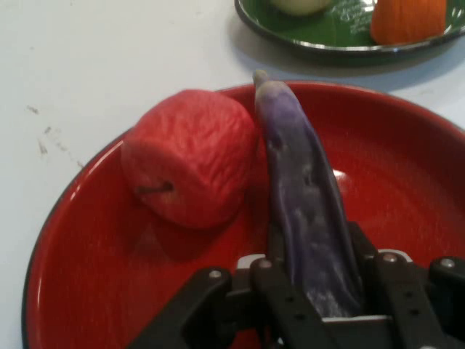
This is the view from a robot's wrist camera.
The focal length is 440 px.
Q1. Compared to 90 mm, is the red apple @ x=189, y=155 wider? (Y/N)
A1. N

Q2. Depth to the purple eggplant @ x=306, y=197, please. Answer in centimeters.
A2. about 18.6 cm

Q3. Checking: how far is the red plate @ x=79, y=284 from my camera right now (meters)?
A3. about 0.221 m

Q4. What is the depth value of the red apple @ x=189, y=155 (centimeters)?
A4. about 21.4 cm

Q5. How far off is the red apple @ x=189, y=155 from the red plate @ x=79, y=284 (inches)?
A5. about 3.3 in

